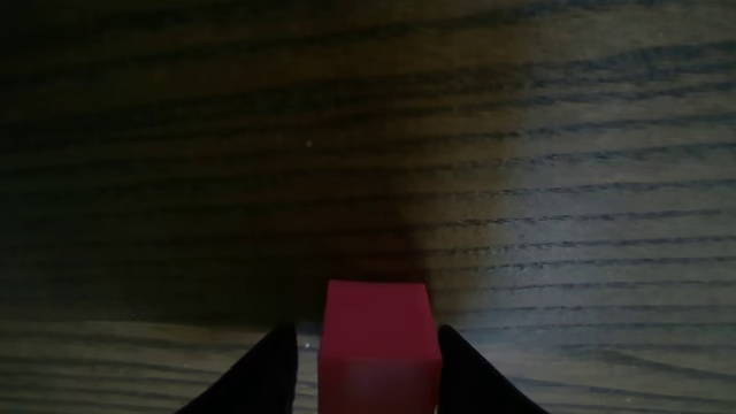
Which of the red cube @ (378,344) and the point at (190,300) is at the front, depth-wise?
the red cube @ (378,344)
For this image, determine the depth of the point at (621,140). In centimetres, please.
8.7 centimetres
What depth would a depth sensor at the camera report for the point at (472,163)? In centimetres, please.
8.8 centimetres
Guess how far the point at (259,259) is from the lens. In centimetres, please.
9.9 centimetres
Give the depth of the point at (405,207) relative to the camera. In centimetres, please.
9.3 centimetres
What is the Euclidean distance between the point at (621,140) and the red cube @ (378,344)? In centimetres, please.
7.4 centimetres
Report the point-to-point distance between the point at (259,259) and the point at (405,207). In centimetres, please.
4.1 centimetres
What's the camera's distance to the point at (151,358)? In centimetres, please.
11.3 centimetres
